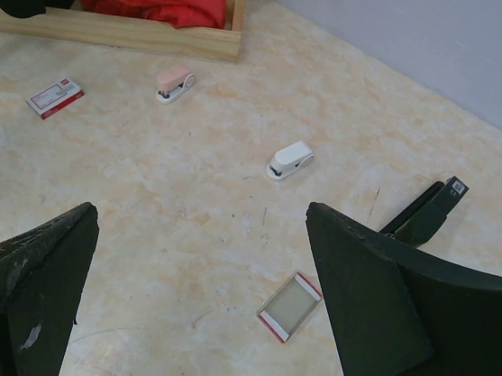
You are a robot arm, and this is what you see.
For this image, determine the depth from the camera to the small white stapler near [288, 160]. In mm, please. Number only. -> 440
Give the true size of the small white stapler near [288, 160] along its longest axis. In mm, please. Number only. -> 63
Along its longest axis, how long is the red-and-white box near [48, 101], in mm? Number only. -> 66
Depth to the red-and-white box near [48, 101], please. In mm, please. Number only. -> 486
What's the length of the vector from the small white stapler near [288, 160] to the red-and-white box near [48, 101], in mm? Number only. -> 336
